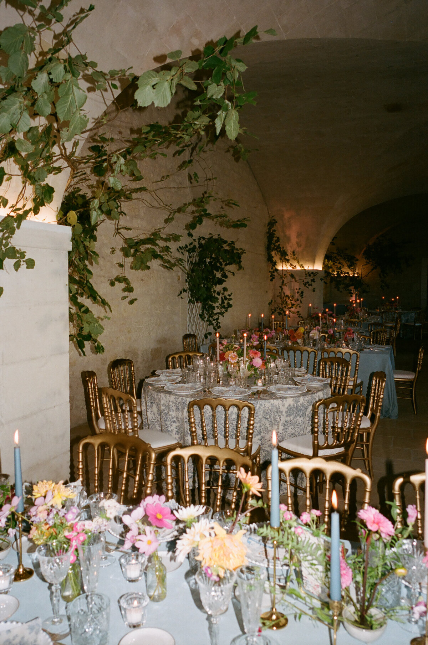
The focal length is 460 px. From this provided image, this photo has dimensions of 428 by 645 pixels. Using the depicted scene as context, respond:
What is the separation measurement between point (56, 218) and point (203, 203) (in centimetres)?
334

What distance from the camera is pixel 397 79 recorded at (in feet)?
19.7

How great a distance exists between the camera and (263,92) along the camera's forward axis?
253 inches

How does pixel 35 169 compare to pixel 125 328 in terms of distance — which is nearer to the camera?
pixel 35 169

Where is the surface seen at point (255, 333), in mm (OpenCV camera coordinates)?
(436, 118, 4832)

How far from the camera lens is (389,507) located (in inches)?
131

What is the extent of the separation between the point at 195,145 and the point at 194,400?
16.8 feet

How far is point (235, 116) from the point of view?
170cm

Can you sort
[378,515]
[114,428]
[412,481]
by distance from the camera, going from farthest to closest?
[114,428]
[412,481]
[378,515]

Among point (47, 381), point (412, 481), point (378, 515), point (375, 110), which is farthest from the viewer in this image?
point (375, 110)

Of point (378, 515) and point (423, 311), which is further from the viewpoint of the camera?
point (423, 311)

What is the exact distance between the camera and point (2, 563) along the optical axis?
146 cm

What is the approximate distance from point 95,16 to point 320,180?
7.44m

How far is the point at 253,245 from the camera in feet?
31.3

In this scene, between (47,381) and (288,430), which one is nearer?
(47,381)

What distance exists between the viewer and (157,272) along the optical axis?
663cm

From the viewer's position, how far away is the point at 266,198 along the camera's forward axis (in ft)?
33.0

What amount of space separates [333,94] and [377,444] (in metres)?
4.77

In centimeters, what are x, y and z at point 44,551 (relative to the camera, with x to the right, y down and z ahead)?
(-48, 65, 131)

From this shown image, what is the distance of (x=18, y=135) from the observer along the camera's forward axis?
236 centimetres

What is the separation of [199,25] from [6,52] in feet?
5.70

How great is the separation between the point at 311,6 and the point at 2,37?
7.82 feet

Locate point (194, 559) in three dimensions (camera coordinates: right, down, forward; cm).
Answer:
(-6, 74, 144)
